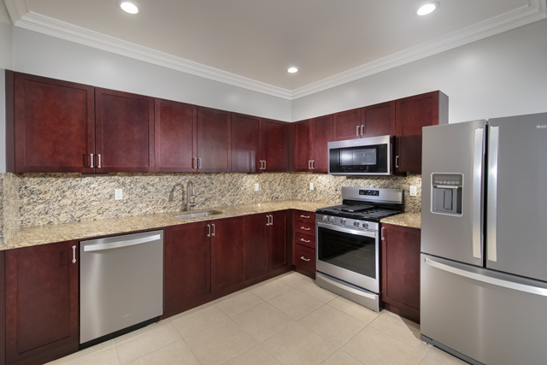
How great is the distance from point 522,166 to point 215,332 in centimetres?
267

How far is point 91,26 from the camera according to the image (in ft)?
7.84

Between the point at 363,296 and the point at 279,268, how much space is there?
1206 mm

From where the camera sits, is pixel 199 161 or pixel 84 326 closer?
pixel 84 326

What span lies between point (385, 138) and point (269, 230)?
5.95ft

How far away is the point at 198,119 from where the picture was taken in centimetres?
303

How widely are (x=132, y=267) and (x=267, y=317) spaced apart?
1.36 meters

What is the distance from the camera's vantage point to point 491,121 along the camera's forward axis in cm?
174

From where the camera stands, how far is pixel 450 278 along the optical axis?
1.95m

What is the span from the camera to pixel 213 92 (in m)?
3.47

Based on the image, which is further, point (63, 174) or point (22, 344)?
point (63, 174)

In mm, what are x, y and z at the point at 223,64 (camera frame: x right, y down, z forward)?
(-644, -1519, 3236)

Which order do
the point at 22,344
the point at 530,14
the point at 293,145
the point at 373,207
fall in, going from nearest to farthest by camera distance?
the point at 22,344 < the point at 530,14 < the point at 373,207 < the point at 293,145

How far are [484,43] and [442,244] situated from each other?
6.65 feet

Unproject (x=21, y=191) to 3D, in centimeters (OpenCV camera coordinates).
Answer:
(-223, 8, 223)

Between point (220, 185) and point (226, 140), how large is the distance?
0.66m

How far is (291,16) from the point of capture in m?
2.24

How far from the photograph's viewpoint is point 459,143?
1.89 meters

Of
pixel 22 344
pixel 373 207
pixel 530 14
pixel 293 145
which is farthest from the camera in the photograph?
pixel 293 145

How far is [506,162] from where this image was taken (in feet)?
5.52

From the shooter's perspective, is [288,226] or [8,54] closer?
[8,54]

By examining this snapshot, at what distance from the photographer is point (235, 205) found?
373 centimetres

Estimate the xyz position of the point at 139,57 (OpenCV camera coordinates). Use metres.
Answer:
(-1.50, -1.40, 2.82)
